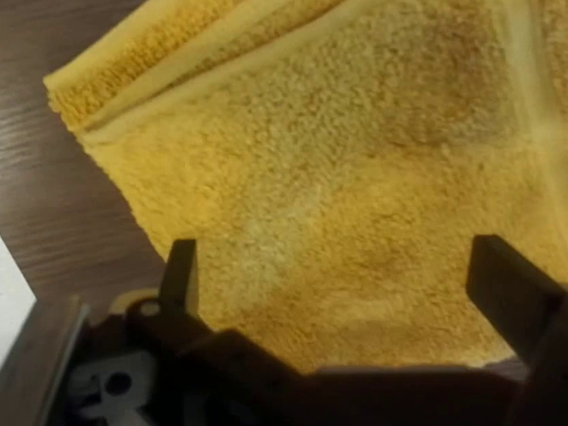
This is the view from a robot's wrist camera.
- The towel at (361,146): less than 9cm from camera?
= no
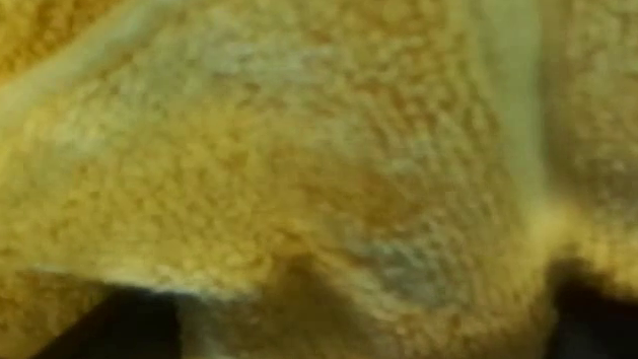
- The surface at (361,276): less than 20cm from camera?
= yes
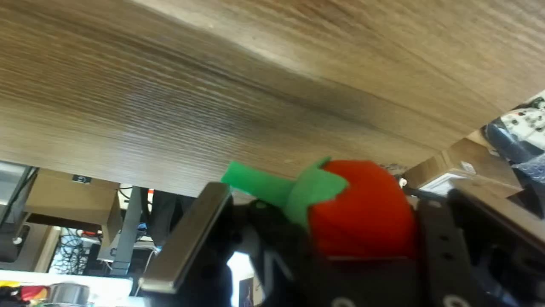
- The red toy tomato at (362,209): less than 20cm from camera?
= yes
